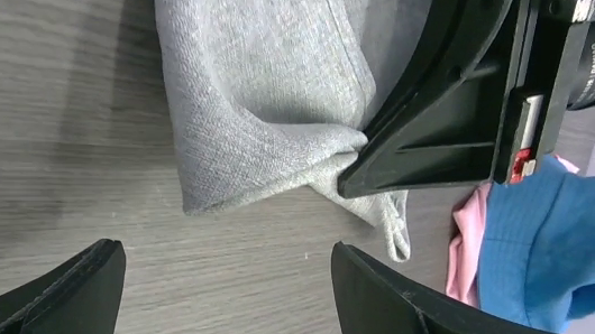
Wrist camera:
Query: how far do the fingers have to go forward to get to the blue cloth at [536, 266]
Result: 12 cm more.
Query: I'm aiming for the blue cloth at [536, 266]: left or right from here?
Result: Right, judging by the image.
